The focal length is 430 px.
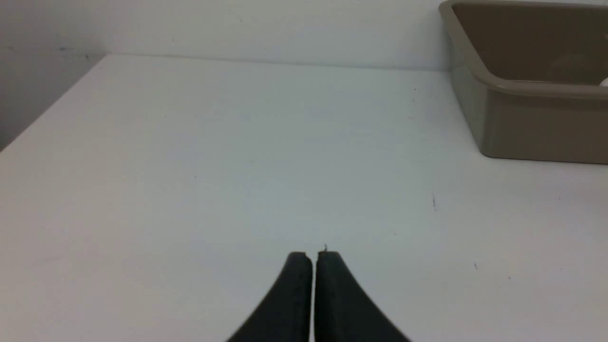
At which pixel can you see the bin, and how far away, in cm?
(522,119), 37.8 cm

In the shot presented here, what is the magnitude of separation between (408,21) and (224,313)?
42.4 cm

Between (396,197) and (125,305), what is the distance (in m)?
0.222

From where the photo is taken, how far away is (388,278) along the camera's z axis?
0.984 ft

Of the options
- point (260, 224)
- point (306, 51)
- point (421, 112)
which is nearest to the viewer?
point (260, 224)

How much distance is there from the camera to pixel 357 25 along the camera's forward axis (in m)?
0.543

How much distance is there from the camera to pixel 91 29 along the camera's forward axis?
561 mm

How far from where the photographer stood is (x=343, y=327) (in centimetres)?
7.7

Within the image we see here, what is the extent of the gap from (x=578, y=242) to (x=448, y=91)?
24.8cm

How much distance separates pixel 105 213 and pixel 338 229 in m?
0.182

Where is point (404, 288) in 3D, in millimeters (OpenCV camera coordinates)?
(67, 77, 294)

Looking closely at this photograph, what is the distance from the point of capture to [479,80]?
365 mm

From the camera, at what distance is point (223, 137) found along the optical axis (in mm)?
427

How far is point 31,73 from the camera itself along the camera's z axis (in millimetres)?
605

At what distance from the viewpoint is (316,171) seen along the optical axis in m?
0.389

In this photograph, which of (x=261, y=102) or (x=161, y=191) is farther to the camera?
(x=261, y=102)

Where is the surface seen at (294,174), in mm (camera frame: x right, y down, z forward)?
(-11, -2, 384)

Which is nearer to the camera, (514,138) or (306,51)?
(514,138)
